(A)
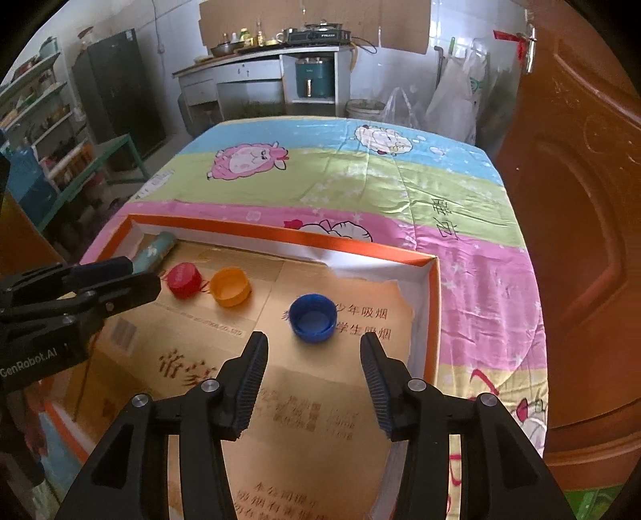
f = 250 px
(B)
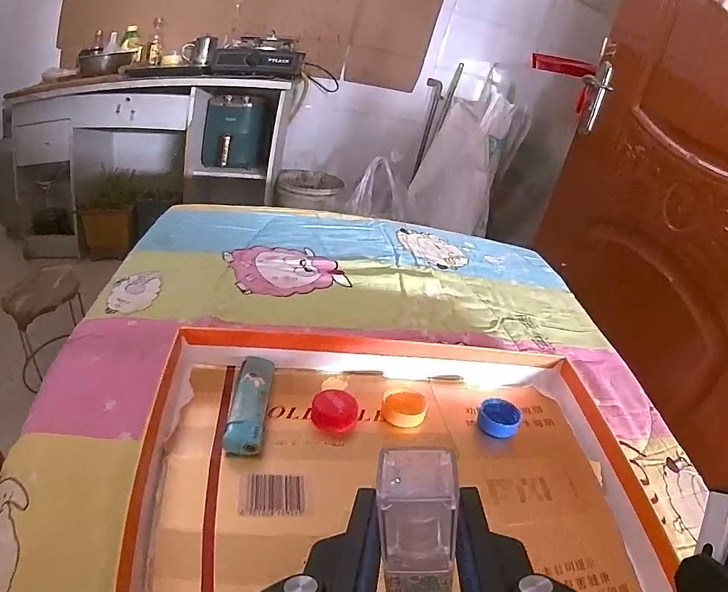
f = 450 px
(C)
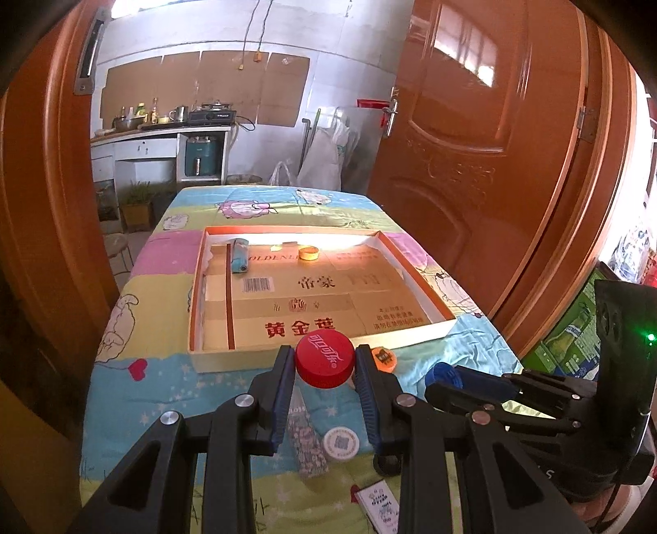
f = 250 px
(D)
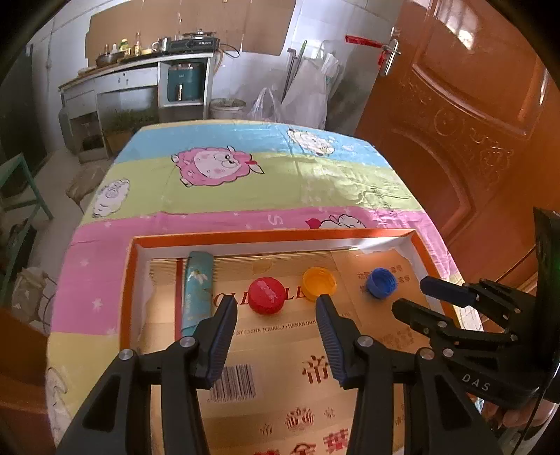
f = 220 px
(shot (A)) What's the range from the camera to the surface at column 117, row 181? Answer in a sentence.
In camera coordinates, the surface at column 117, row 181 has a depth of 59.5 inches.

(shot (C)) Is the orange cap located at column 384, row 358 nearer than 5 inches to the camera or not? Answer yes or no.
No.

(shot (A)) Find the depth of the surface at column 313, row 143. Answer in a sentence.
The z-distance from the camera to the surface at column 313, row 143 is 12.5 inches.

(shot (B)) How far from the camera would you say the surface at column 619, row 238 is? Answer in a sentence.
The camera is separated from the surface at column 619, row 238 by 30.5 inches.

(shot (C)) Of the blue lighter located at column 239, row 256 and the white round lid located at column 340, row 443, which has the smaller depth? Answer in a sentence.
Of the blue lighter located at column 239, row 256 and the white round lid located at column 340, row 443, the lower depth value goes to the white round lid.

